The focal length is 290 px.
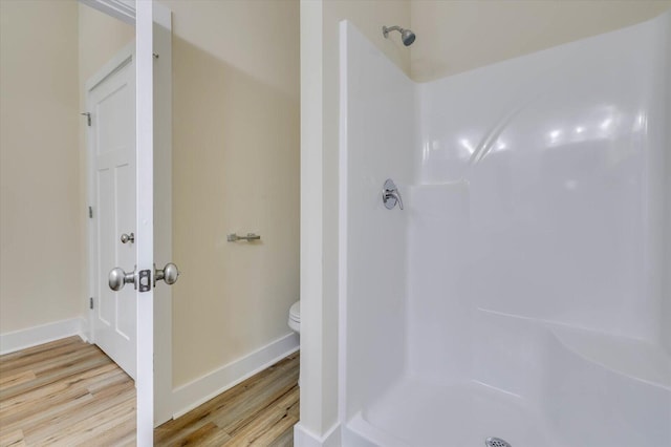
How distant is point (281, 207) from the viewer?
6.79 ft

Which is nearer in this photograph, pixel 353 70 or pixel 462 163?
pixel 353 70

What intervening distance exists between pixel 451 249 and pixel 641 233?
80cm

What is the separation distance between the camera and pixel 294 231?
2.19 m

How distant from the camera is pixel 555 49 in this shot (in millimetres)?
1447

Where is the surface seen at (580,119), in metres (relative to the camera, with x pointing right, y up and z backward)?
(1.19, 0.51, -1.40)

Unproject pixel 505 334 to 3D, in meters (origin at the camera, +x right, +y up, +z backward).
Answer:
(0.90, -0.58, -1.53)

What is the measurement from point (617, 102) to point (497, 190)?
2.01 feet

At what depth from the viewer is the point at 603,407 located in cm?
113

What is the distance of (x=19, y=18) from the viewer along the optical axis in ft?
5.35

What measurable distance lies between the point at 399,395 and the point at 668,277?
1292mm

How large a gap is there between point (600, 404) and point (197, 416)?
1797mm

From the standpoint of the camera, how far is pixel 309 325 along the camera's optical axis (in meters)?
1.22

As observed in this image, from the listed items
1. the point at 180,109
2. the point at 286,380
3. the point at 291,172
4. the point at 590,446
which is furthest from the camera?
the point at 291,172

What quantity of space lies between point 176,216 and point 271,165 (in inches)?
28.4

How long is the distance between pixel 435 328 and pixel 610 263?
34.9 inches

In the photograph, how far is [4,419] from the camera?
1.20 m

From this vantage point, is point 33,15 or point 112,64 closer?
point 112,64

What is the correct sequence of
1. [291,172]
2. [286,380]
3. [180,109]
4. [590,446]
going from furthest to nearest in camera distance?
[291,172] > [286,380] > [180,109] > [590,446]

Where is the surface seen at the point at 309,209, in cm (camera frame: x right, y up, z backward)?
(-11, 6, -121)

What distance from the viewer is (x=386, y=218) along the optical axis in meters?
1.55

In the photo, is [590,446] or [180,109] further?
[180,109]

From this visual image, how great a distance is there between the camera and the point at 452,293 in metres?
1.67
